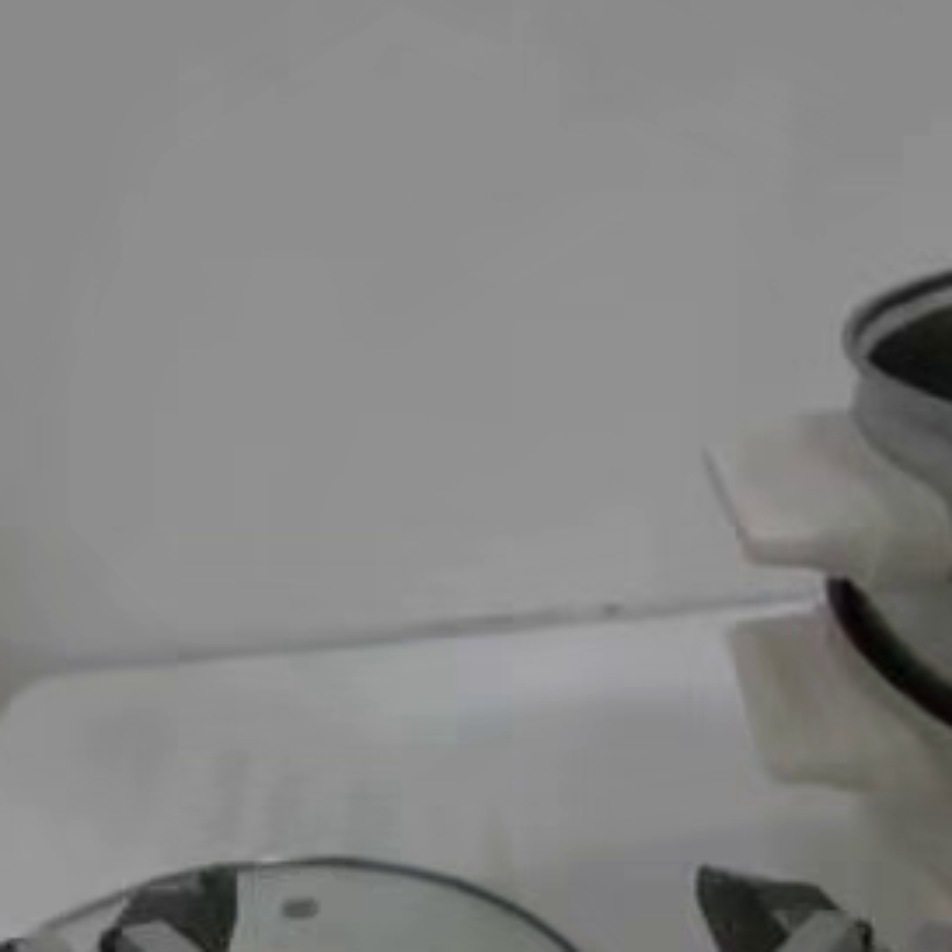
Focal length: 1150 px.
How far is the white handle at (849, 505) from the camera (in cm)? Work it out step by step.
Real size ≈ 4.3 cm
Edges: (747, 550), (913, 478)
Size in the image = √((913 − 747)² + (550 − 478)²) = 181 px
Distance = focal length × real size / size in the image = 1150 × 4.3 / 181 = 27.3 cm
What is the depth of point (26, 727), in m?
0.640
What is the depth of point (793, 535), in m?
0.265
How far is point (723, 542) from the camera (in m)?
0.665
